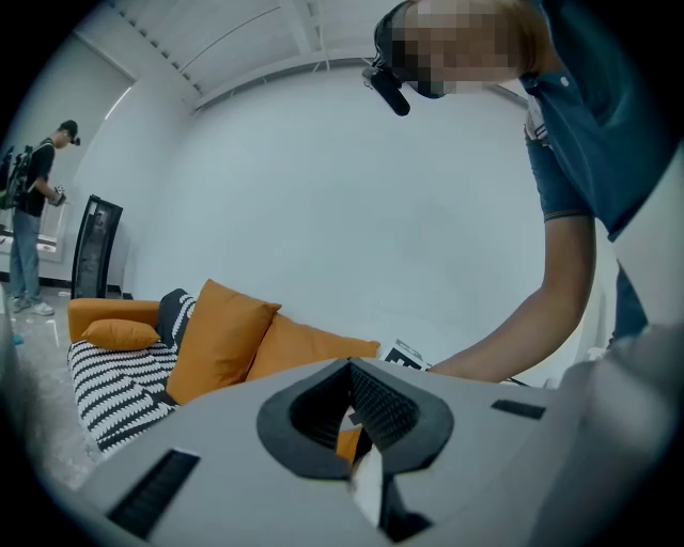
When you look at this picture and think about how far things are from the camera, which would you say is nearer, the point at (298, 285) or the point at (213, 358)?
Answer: the point at (213, 358)
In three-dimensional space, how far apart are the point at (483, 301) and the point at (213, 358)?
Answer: 90.3cm
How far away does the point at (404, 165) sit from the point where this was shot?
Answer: 58.5cm
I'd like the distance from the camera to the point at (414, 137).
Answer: 59.0cm
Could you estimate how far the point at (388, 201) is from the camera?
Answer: 58.2cm
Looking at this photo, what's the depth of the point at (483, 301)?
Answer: 47.2cm
